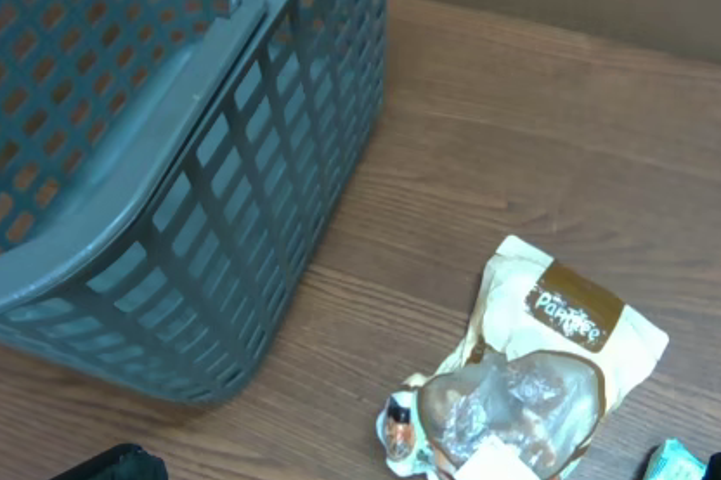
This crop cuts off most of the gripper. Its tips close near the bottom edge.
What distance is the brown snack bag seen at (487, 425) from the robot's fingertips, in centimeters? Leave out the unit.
30
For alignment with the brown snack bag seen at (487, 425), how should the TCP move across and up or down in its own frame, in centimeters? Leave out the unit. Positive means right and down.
4, 19
